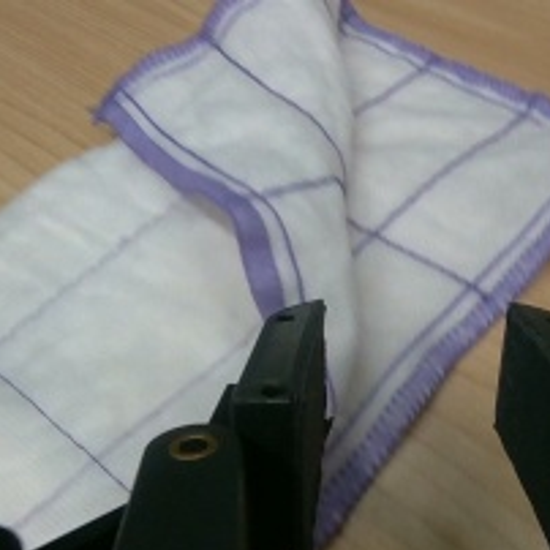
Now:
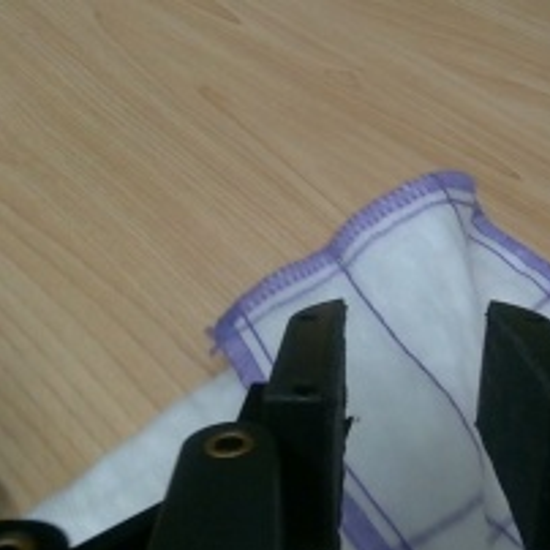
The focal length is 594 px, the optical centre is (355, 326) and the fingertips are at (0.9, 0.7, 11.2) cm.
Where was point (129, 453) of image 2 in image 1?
[19, 212]
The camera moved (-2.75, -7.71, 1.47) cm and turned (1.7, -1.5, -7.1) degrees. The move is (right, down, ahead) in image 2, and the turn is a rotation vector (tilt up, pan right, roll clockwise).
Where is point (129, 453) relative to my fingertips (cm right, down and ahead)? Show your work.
Match in image 1: (19, 212)
Lens distortion: small
With the camera's turn undone = (19, 212) rotated by (-1.7, 1.5, 7.1) degrees = (56, 193)
Parallax in y = 193 - 453 = -260 px
Pixels from centre = 193 - 326 = -133 px
Depth = (focal length * move down - pixels from centre * move ahead) / parallax = (594 * (-7.71) - (-133) * 1.47) / (-260) = (-4579.74 - (-195.51)) / (-260) = -4384.23 / (-260) = 16.9 cm
Right of the camera = (x - centre x) * depth / focal length = (129 - 355) * 16.9 / 594 = -6.4 cm
Down from the camera = (y - centre y) * depth / focal length = (453 - 326) * 16.9 / 594 = 3.6 cm
From the fingertips = (right, down, depth) - fingertips = (-6.4, 3.6, 16.9) - (0.9, 0.7, 11.2) = (-7.3, 2.9, 5.7) cm
Would closing now pinch that exact spot? no
